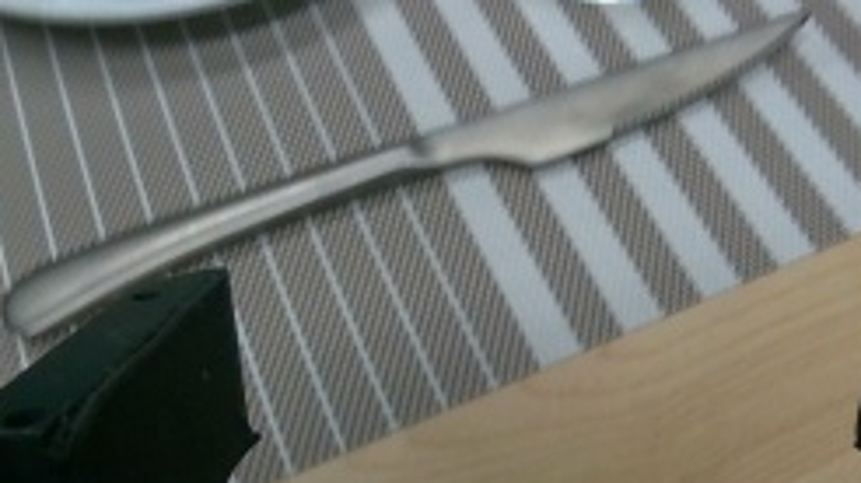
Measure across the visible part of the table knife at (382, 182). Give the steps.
Physical span ≈ 22.2 cm
Opposite edges: (6, 308), (779, 50)
Apparent span = √((779 - 6)² + (308 - 50)²) = 815 px
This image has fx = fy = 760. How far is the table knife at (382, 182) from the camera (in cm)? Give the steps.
Distance from the camera = focal length × physical span / apparent span = 760 × 22.2 / 815 = 20.7 cm
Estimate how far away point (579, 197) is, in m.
0.205
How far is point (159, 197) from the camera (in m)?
0.204
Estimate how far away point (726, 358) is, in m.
0.187
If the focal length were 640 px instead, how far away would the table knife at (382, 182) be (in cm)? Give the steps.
Distance from the camera = focal length × physical span / apparent span = 640 × 22.2 / 815 = 17.4 cm
